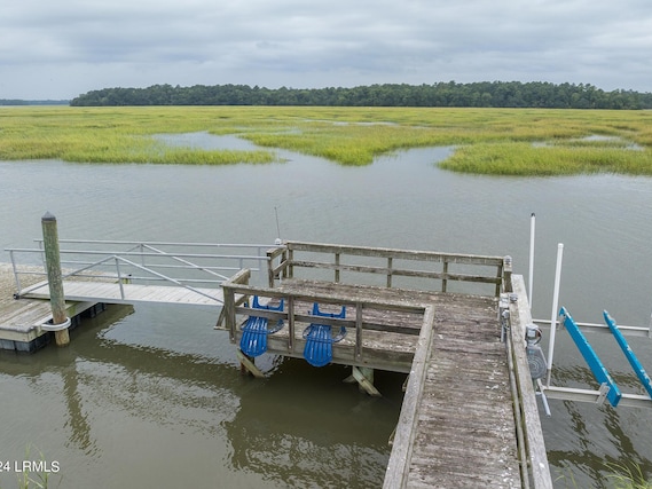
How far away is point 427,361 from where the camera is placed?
22.3 feet

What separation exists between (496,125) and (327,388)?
166ft

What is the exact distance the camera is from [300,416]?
8273 millimetres

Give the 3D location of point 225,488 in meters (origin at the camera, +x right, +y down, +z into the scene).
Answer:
(-1.31, 3.16, 6.94)

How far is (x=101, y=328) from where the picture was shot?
1161 cm

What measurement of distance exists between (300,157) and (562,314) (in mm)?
27384

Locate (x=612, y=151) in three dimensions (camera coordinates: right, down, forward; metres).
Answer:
(18.09, -5.86, 33.46)

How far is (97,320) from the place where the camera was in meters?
12.0

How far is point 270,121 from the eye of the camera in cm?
6468

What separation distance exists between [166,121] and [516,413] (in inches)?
2524

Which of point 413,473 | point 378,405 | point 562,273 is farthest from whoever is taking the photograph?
point 562,273

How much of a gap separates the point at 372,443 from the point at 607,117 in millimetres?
77034

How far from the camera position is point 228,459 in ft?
24.5

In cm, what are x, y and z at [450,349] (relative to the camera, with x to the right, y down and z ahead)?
(171, 144, 728)

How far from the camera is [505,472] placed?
4935 millimetres

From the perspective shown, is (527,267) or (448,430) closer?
(448,430)

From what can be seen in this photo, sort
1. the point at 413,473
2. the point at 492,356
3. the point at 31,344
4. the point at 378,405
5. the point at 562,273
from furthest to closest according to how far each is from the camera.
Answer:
1. the point at 562,273
2. the point at 31,344
3. the point at 378,405
4. the point at 492,356
5. the point at 413,473

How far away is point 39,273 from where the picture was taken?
1174 centimetres

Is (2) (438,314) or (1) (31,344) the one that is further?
(1) (31,344)

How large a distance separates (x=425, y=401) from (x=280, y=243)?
5.31 meters

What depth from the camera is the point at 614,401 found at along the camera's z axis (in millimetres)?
7017

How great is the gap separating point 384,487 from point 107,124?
60804 millimetres

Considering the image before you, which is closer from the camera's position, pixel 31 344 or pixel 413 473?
pixel 413 473
